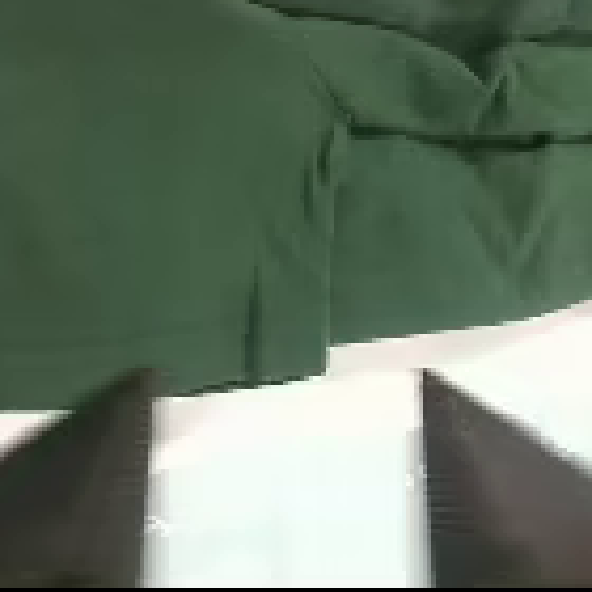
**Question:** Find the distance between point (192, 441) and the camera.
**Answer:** Looking through the camera, point (192, 441) is about 0.343 m away.

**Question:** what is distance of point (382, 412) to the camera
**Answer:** Relative to the camera, point (382, 412) sits at a depth of 0.386 m.

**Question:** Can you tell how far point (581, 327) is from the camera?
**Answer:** Point (581, 327) has a depth from the camera of 0.440 m.

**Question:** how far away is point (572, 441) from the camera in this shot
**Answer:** Judging by eye, point (572, 441) is 0.438 m from the camera.

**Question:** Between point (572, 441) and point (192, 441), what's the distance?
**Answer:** The distance of point (572, 441) from point (192, 441) is about 0.181 m.

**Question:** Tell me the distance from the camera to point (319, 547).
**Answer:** From the viewpoint of this photo, point (319, 547) is 0.373 m away.

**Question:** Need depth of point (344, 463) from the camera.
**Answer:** Judging by eye, point (344, 463) is 0.377 m from the camera.

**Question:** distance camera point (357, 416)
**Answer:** The distance between the lens and point (357, 416) is 0.379 m.

